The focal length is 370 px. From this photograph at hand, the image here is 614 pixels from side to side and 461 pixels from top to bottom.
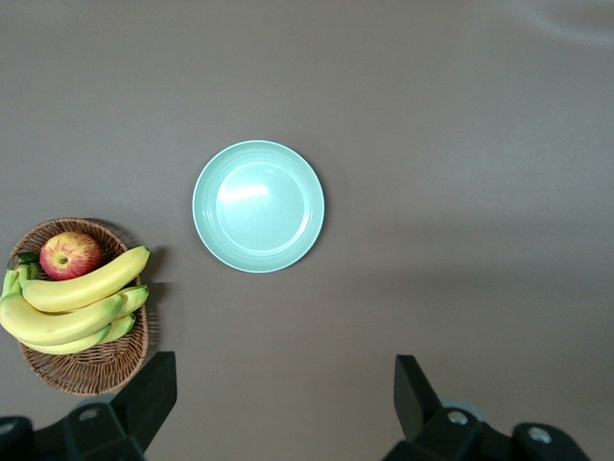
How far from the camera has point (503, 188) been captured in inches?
22.84

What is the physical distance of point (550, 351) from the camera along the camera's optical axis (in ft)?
1.979

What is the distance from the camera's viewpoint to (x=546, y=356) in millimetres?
604

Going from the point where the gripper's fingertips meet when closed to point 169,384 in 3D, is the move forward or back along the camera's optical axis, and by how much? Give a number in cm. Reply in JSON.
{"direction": "back", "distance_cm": 1.9}

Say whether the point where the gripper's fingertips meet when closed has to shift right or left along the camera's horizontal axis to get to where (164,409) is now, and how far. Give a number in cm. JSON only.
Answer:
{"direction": "left", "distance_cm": 4.5}

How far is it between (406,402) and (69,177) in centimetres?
62.5

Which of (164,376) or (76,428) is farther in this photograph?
(164,376)

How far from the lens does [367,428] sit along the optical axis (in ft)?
2.017

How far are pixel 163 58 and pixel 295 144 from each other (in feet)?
0.783

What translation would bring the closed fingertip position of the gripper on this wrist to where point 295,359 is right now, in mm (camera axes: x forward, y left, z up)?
(440, 14, -141)

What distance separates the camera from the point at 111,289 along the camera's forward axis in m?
0.519

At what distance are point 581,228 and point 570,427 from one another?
33.3 cm

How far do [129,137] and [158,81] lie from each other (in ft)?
0.322

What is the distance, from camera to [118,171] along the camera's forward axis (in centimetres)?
57.8

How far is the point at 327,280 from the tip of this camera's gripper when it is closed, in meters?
0.430

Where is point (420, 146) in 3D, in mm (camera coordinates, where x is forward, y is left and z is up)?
(574, -171, 136)

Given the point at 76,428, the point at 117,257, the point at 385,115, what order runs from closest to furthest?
the point at 76,428, the point at 117,257, the point at 385,115

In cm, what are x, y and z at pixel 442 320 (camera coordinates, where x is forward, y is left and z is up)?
(59.8, -21.4, -13.8)

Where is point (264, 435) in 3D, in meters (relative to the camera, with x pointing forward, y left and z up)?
(0.616, 0.076, -0.335)

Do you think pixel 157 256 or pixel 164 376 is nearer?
pixel 164 376

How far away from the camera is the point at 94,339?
52.4cm

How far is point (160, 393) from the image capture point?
0.443 ft

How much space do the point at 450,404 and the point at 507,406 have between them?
0.096 metres

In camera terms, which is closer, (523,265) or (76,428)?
(76,428)

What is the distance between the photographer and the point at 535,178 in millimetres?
579

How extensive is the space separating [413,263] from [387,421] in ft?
0.876

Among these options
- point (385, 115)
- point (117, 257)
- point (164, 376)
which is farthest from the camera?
point (385, 115)
